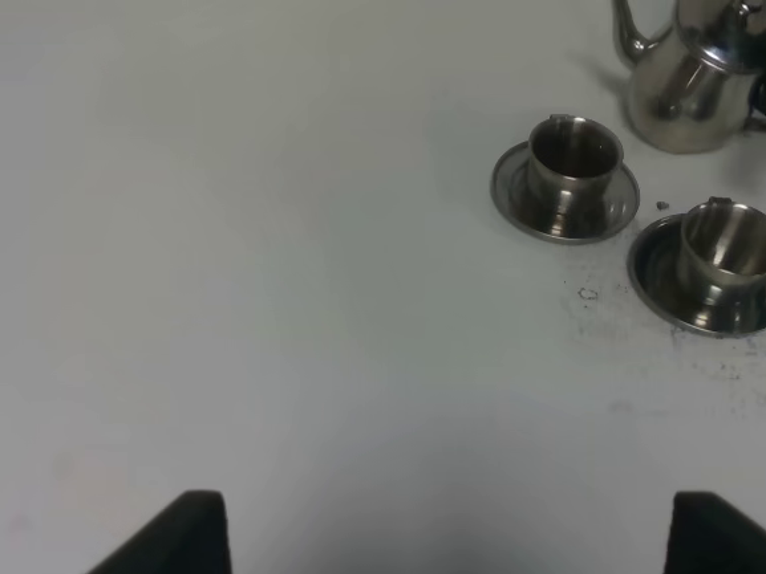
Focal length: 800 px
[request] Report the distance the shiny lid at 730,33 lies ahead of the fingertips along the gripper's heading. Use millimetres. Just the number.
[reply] 407
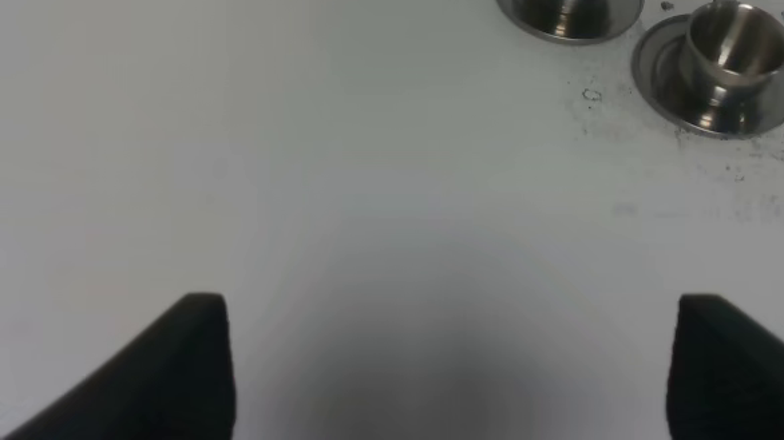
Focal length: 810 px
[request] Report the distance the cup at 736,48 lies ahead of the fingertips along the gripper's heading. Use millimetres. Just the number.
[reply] 345
